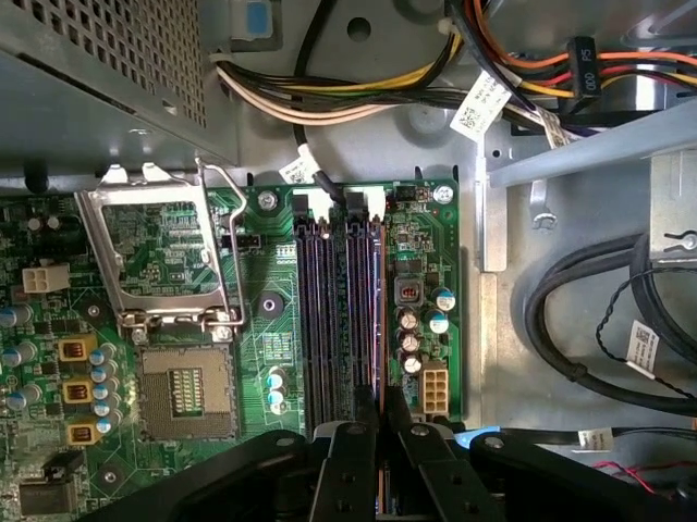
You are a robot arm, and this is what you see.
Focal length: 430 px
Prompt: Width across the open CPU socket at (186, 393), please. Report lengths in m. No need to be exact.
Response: 0.04 meters

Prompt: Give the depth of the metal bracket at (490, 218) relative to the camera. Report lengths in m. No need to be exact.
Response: 0.18 meters

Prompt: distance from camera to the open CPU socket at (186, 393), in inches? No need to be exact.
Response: 7 inches

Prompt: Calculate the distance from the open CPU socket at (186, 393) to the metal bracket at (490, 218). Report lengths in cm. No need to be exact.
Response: 15 centimeters

